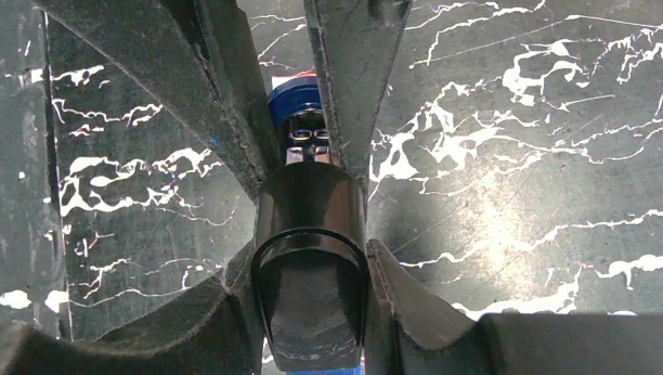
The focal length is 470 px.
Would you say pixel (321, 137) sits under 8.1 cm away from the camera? No.
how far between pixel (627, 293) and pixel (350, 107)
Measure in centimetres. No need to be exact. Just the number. 23
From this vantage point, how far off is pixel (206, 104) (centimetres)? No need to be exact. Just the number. 10
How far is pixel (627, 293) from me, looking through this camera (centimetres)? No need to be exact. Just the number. 25
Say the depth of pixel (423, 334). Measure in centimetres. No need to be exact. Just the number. 7
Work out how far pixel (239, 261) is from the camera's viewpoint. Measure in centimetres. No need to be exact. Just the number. 12
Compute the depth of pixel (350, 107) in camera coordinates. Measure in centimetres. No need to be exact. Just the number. 10
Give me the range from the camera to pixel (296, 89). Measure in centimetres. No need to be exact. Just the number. 14
